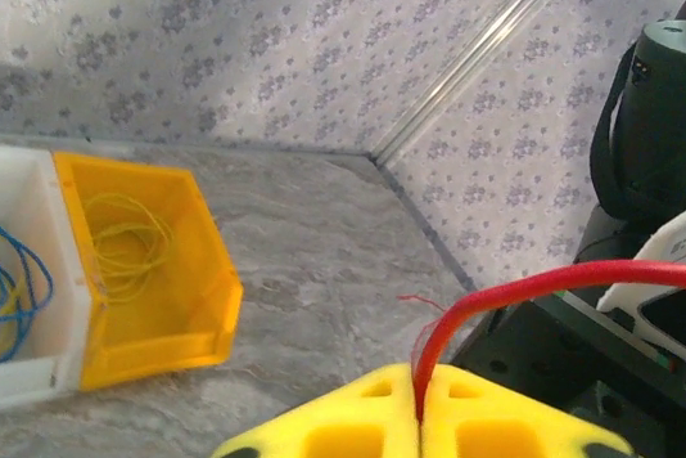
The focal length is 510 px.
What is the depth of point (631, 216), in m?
0.198
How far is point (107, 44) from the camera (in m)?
0.487
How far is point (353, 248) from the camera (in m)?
0.743
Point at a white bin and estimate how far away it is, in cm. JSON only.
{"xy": [44, 371], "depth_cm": 32.5}
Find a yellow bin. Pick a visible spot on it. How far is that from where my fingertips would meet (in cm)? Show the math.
Where the fingertips would meet: at (415, 394), depth ≈ 9.3 cm
Yellow bin: at (175, 324), depth ≈ 45.7 cm
Forward = object depth - fingertip depth = 45.7 - 9.3 = 36.4 cm
Right of the fingertips ≈ -21.4 cm
Down from the fingertips ≈ 7.5 cm
Straight-line distance = √(forward² + right² + down²) = √(36.4² + (-21.4)² + 7.5²) = 42.9 cm
